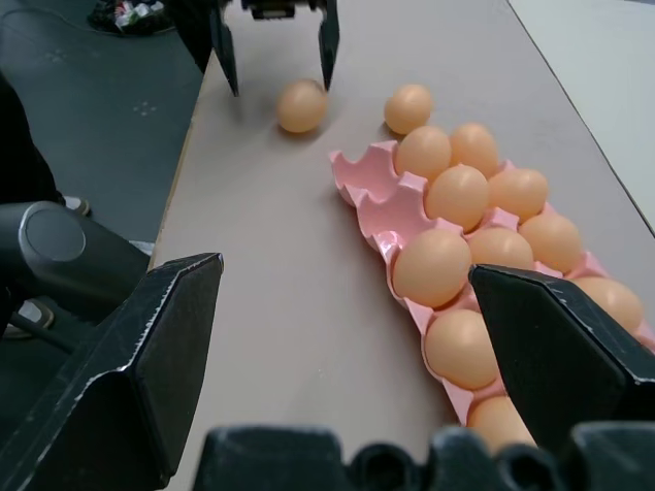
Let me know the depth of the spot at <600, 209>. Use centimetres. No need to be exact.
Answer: 33 cm
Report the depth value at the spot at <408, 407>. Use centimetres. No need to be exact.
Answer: 22 cm
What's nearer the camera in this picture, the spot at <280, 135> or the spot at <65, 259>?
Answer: the spot at <280, 135>
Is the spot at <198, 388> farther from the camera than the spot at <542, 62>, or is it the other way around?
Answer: the spot at <542, 62>
